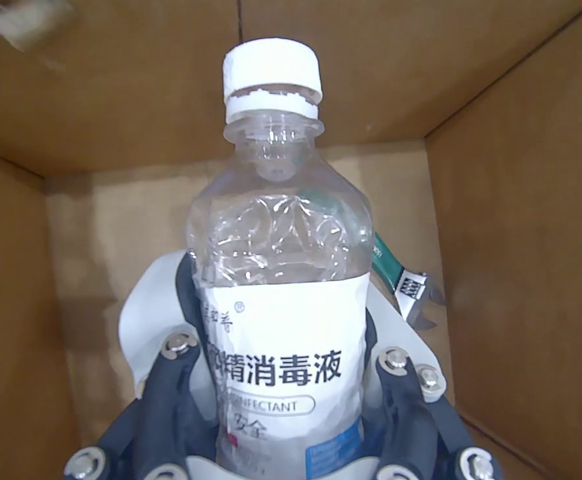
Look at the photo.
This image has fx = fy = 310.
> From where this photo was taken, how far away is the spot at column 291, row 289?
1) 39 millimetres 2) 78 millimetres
2) 78 millimetres
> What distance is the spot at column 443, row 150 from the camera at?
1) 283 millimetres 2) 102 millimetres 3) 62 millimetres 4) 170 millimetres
1) 283 millimetres
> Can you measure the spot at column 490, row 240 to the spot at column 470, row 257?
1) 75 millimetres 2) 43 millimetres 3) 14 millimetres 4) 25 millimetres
4) 25 millimetres
